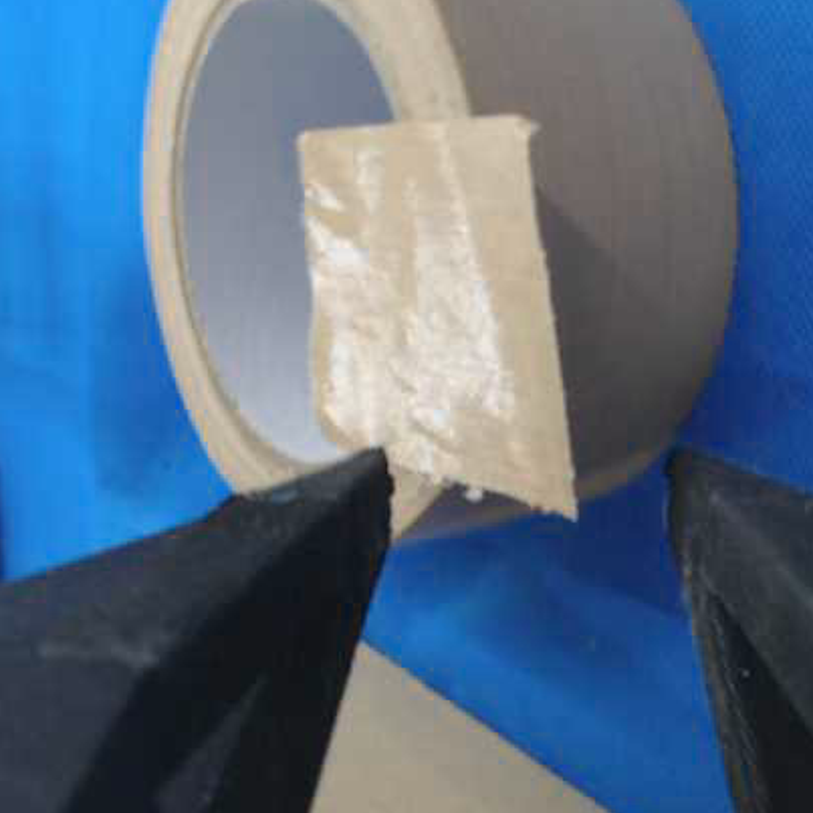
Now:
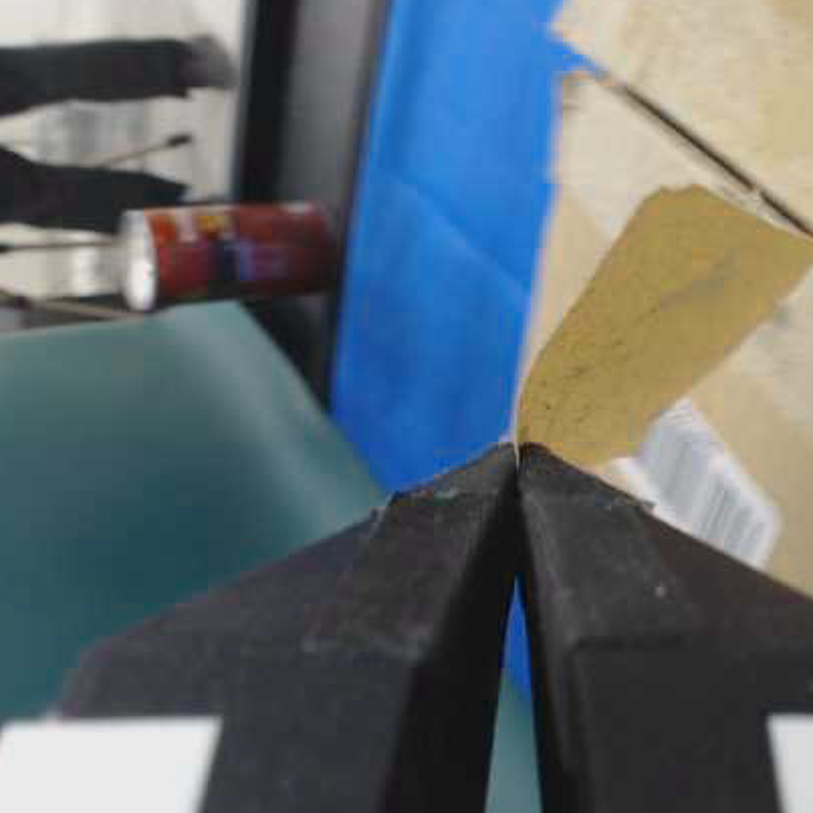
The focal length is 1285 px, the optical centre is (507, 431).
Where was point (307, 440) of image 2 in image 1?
out of view
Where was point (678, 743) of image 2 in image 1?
on the gripper
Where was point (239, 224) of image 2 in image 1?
out of view
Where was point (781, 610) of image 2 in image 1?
on the gripper
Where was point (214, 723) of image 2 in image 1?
on the gripper
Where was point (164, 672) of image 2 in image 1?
on the gripper
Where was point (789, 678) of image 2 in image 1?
on the gripper
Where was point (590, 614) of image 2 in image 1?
on the gripper
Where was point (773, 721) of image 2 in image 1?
on the gripper
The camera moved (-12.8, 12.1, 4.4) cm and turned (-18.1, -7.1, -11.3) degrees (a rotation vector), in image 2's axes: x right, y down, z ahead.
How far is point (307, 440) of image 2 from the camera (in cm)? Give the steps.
Match in image 1: out of view, so can't triangulate
Depth ≈ 67.5 cm
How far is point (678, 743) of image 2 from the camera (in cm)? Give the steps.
Match in image 1: it moves with the camera, so can't triangulate
Depth ≈ 6.7 cm
